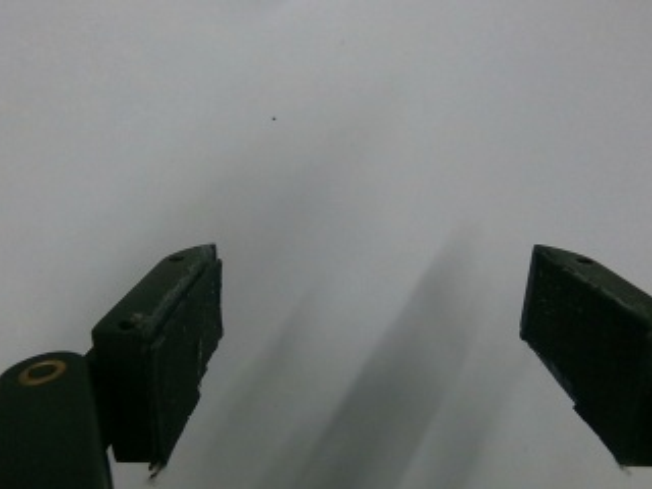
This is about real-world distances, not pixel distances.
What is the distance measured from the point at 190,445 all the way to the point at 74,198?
0.088 m

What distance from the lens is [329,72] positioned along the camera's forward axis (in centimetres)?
17.1

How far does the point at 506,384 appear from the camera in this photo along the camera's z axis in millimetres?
131

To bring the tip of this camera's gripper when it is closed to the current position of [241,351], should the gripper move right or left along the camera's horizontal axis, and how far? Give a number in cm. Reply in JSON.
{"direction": "left", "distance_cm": 3.7}

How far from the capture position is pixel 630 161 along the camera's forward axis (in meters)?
0.164

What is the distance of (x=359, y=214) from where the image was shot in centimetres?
14.9

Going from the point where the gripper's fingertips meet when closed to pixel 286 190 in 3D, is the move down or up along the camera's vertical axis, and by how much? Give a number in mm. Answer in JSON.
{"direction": "up", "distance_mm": 26}

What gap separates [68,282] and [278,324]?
0.066 metres

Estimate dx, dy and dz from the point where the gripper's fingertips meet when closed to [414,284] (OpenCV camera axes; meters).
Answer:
(0.017, 0.005, 0.028)

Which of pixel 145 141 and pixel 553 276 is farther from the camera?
pixel 145 141

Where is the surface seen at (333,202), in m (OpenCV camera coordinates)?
(0.003, -0.014, 0.151)

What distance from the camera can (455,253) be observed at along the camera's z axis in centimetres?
14.6

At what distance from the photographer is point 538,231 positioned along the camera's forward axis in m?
0.151

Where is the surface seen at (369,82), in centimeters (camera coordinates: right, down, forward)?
(1.7, -6.3, 17.1)

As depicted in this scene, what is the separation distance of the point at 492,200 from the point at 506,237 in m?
0.014

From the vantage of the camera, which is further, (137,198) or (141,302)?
(137,198)

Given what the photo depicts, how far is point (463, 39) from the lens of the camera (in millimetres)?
183

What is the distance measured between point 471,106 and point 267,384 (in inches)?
4.96

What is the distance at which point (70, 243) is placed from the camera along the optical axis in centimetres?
14.1

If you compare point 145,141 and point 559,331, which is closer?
point 559,331

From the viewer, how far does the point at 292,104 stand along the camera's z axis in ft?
0.541

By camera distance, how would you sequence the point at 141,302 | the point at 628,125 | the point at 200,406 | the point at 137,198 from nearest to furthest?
the point at 141,302 → the point at 200,406 → the point at 137,198 → the point at 628,125

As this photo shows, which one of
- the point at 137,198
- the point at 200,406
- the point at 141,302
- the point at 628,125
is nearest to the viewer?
the point at 141,302

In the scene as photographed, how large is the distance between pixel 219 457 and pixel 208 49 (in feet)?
0.475

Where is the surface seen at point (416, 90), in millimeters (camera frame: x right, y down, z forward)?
(35, -60, 171)

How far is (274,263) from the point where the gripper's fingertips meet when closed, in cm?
4.0

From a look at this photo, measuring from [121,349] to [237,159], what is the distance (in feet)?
0.328
